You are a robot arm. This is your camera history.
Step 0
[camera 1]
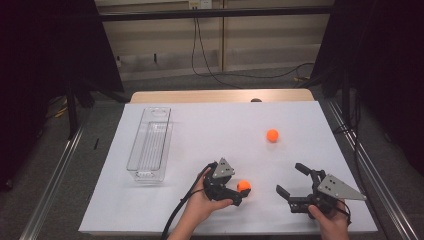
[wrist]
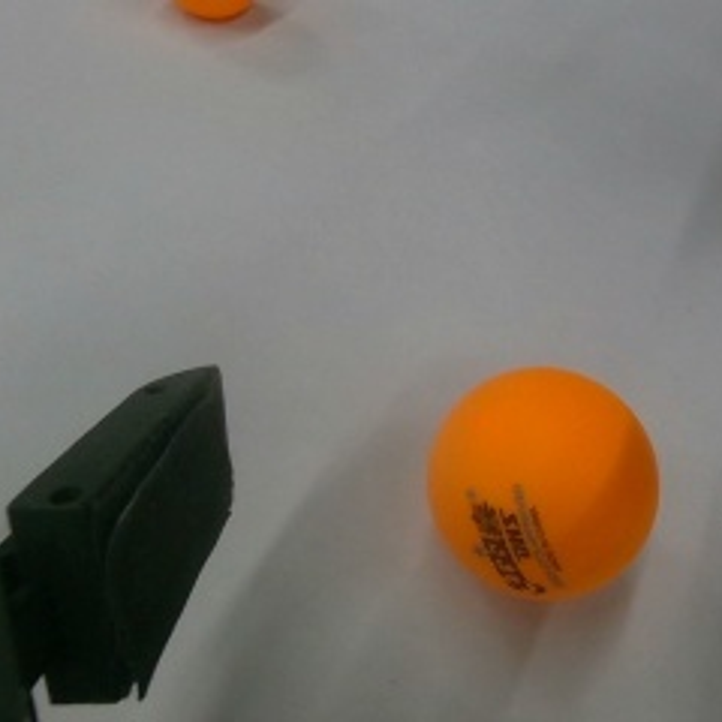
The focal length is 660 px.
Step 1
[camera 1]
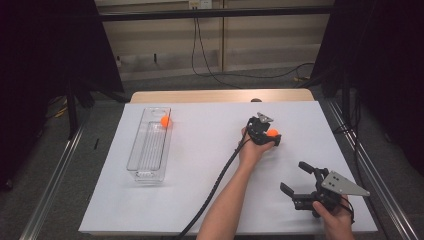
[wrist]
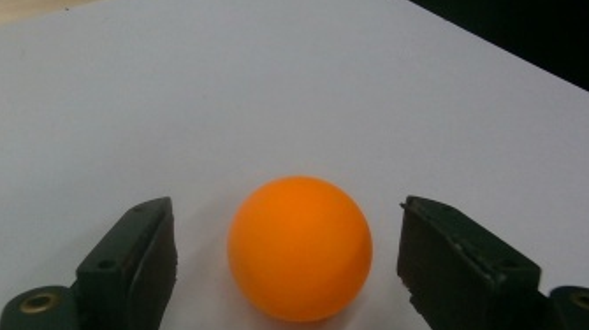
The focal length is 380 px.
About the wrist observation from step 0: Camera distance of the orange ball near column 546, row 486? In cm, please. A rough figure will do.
10
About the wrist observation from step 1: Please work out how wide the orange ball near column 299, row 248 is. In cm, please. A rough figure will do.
4
